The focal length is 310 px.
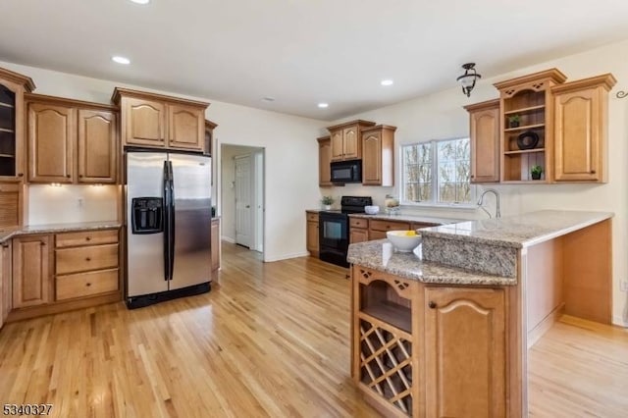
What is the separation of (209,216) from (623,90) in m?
4.59

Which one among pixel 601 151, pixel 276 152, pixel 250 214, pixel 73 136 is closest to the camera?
pixel 601 151

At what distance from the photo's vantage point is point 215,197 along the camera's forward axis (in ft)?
16.9

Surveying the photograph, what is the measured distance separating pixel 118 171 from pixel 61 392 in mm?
2572

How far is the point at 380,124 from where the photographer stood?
213 inches

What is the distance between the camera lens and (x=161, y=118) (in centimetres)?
376

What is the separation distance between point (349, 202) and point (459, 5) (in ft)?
12.0

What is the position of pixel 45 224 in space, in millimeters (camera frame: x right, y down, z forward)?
(-3164, 179, 3711)

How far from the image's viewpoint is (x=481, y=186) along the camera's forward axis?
4.08 metres

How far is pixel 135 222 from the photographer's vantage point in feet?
11.6

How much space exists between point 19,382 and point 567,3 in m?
4.83

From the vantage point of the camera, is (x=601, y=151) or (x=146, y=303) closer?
(x=601, y=151)

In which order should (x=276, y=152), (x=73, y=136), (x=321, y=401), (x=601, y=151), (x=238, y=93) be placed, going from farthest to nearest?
(x=276, y=152) > (x=238, y=93) > (x=73, y=136) > (x=601, y=151) > (x=321, y=401)

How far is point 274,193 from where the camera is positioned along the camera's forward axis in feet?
19.1

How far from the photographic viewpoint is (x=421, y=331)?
1.63 m

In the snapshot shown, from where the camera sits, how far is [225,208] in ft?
26.9

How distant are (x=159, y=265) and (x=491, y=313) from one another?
345 cm

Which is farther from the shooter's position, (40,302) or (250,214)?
(250,214)

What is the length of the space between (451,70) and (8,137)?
4.86 m

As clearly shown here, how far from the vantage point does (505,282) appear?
61.3 inches

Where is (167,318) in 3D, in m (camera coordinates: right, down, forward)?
(-1.53, 1.14, 3.28)

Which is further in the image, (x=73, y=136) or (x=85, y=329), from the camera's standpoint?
(x=73, y=136)

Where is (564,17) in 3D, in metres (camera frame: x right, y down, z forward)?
(2.07, -1.58, 2.59)
